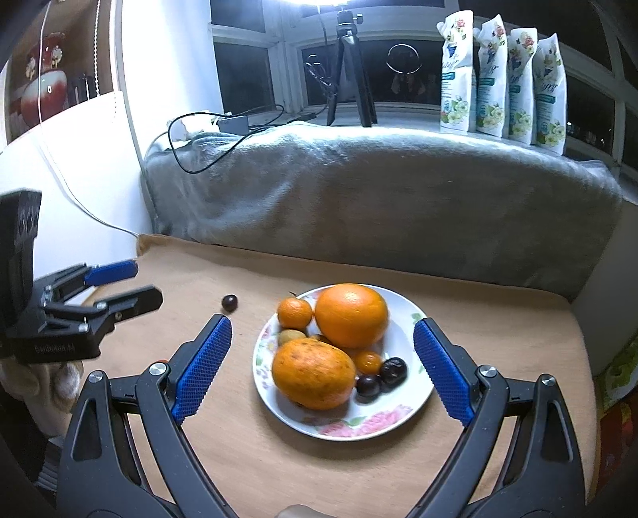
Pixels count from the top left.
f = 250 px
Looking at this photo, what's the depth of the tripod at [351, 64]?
28.1 cm

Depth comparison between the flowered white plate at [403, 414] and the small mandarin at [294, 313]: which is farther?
The small mandarin

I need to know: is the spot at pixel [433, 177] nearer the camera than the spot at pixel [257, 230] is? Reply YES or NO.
YES

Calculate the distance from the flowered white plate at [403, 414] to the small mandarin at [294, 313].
14.1 cm

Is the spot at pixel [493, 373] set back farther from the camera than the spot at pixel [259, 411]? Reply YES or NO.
NO

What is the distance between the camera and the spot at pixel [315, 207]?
29.3 cm

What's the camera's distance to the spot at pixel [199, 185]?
35.5 cm

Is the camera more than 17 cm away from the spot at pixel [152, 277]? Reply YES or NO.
YES

